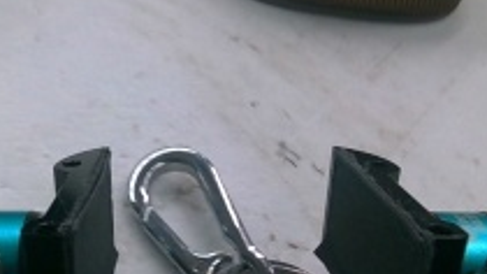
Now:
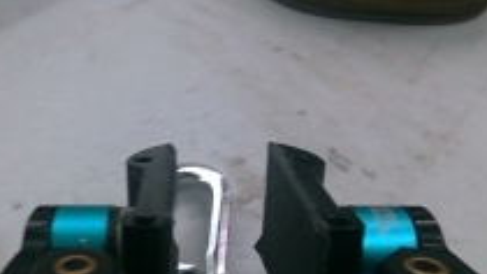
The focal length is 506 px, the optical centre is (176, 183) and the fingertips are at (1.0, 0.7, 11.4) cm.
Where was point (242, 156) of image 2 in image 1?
[186, 144]
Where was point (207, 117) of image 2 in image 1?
[153, 103]
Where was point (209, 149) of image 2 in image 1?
[152, 137]
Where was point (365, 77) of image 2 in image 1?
[323, 72]
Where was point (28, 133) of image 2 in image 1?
out of view
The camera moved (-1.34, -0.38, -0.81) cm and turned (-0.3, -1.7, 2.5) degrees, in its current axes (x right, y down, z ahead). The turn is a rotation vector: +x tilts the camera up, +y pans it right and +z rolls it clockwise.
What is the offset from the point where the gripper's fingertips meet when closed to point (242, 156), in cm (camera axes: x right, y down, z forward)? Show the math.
Same point in image 1: (186, 144)
Lens distortion: small
Without the rotation = (186, 144) rotated by (0.3, 1.7, -2.5) degrees = (199, 141)
Disparity in x = 199 - 242 = -43 px
Pixels from centre = 199 - 176 = 23 px
Depth = (focal length * move right - pixels from centre * move ahead) / disparity = (506 * (-1.34) - 23 * (-0.81)) / (-43) = (-678.04 - (-18.63)) / (-43) = -659.41 / (-43) = 15.3 cm
Right of the camera = (x - centre x) * depth / focal length = (242 - 176) * 15.3 / 506 = 2.0 cm
Down from the camera = (y - centre y) * depth / focal length = (156 - 183) * 15.3 / 506 = -0.8 cm
Offset = (right, down, depth) - fingertips = (2.0, -0.8, 15.3) - (1.0, 0.7, 11.4) = (1.0, -1.5, 3.9) cm
Between the fingers? no
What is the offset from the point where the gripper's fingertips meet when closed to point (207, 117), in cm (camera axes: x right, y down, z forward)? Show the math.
Same point in image 1: (153, 103)
Lens distortion: small
Without the rotation = (153, 103) rotated by (0.3, 1.7, -2.5) degrees = (164, 101)
Disparity in x = 164 - 207 = -43 px
Pixels from centre = 164 - 176 = -12 px
Depth = (focal length * move right - pixels from centre * move ahead) / disparity = (506 * (-1.34) - (-12) * (-0.81)) / (-43) = (-678.04 - 9.72) / (-43) = -687.76 / (-43) = 16.0 cm
Right of the camera = (x - centre x) * depth / focal length = (207 - 176) * 16.0 / 506 = 1.0 cm
Down from the camera = (y - centre y) * depth / focal length = (117 - 183) * 16.0 / 506 = -2.1 cm
Offset = (right, down, depth) - fingertips = (1.0, -2.1, 16.0) - (1.0, 0.7, 11.4) = (0.0, -2.8, 4.6) cm
Between the fingers? no
